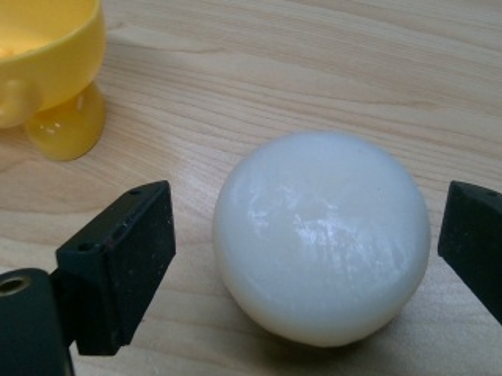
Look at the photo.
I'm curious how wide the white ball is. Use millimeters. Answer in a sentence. To fit around the white ball, the fingers should spread 62 millimeters.
